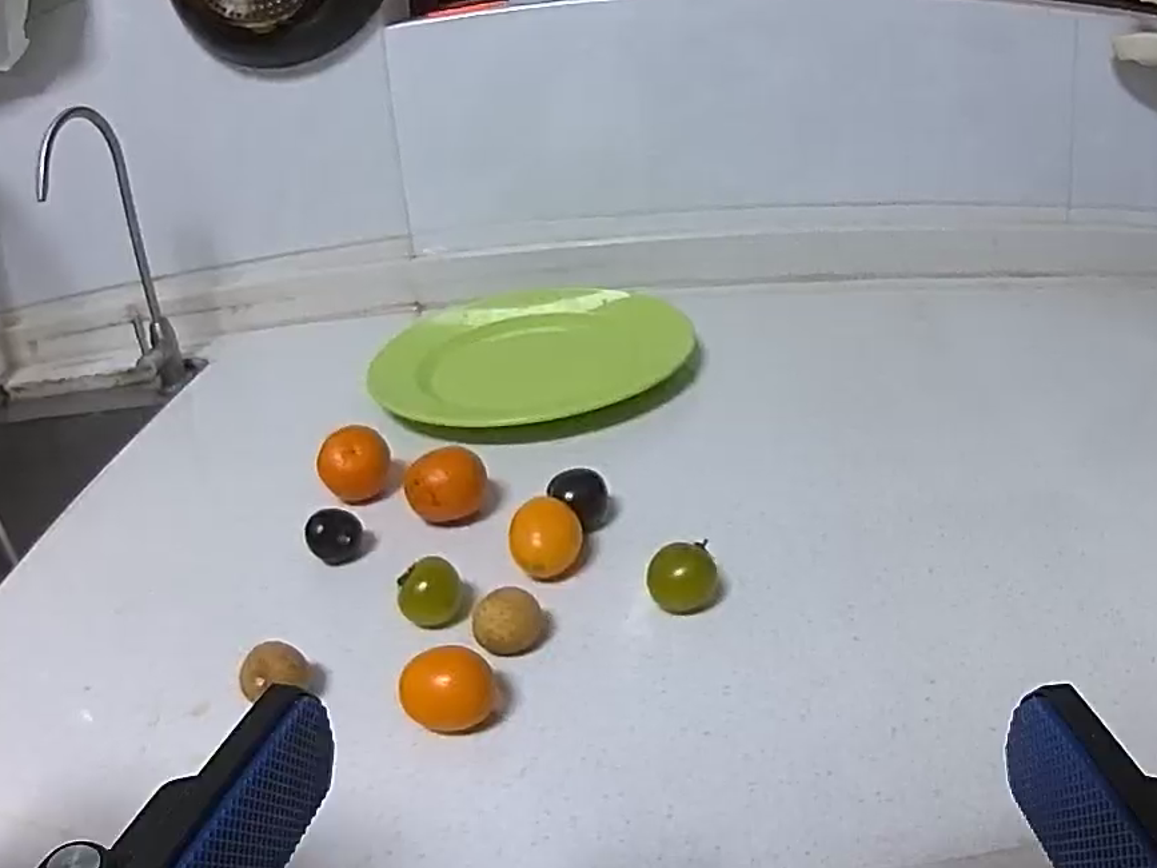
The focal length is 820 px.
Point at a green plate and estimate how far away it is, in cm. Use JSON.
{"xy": [521, 354], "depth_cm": 55.3}
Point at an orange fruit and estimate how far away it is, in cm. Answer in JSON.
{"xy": [446, 685], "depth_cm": 26.3}
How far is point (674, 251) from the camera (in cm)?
65.6
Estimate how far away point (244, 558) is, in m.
0.370
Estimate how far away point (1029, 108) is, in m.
0.609
